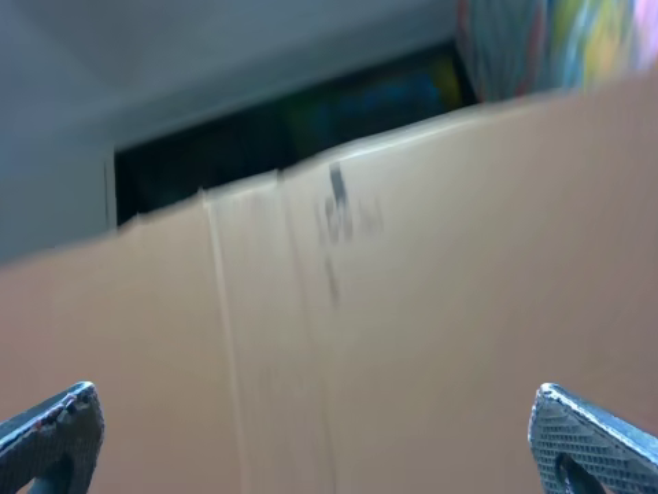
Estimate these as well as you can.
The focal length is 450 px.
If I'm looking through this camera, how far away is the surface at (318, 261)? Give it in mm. 723 millimetres
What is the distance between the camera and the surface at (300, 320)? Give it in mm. 708 millimetres
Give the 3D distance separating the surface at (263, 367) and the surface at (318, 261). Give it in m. 0.190 metres
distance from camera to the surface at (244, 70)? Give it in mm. 2582 millimetres
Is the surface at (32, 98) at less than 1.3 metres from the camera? no
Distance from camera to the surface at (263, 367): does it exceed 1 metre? no
